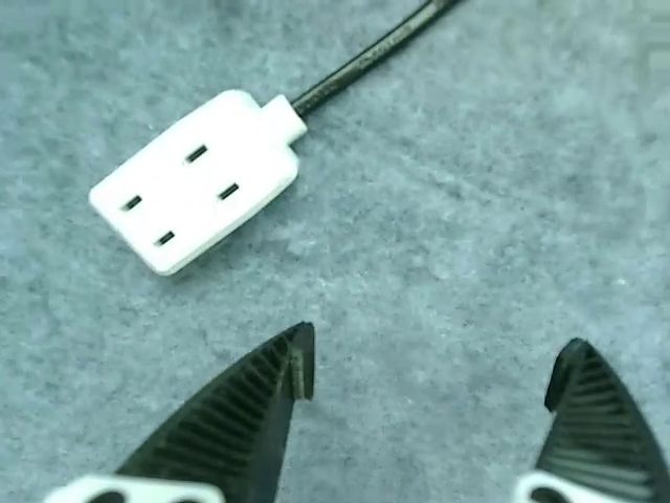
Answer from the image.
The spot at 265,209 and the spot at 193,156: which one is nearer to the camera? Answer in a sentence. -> Measured from the camera, the closer of the spot at 265,209 and the spot at 193,156 is the spot at 193,156.
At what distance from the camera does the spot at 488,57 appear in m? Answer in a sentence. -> The distance from the camera to the spot at 488,57 is 0.128 m.
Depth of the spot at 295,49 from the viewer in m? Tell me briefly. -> The camera depth at the spot at 295,49 is 0.127 m.
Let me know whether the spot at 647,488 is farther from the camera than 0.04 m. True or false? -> true
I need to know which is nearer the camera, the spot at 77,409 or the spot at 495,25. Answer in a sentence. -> Measured from the camera, the closer of the spot at 77,409 and the spot at 495,25 is the spot at 495,25.
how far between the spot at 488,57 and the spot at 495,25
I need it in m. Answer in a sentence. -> The vector from the spot at 488,57 to the spot at 495,25 has a length of 0.008 m.
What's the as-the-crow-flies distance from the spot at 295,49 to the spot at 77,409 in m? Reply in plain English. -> Straight-line distance, the spot at 295,49 to the spot at 77,409: 0.143 m.
